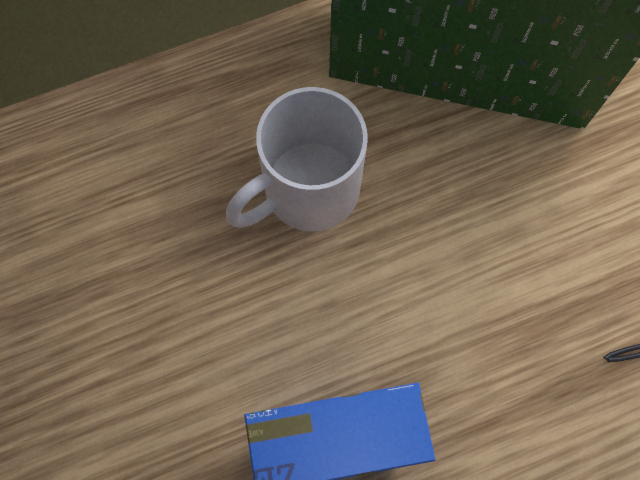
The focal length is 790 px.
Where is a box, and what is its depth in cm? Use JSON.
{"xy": [340, 436], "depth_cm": 38.2}
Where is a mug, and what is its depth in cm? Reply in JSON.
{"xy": [306, 155], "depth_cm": 60.8}
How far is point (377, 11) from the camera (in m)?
0.528
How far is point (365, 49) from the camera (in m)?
0.578
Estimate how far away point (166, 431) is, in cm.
55.3
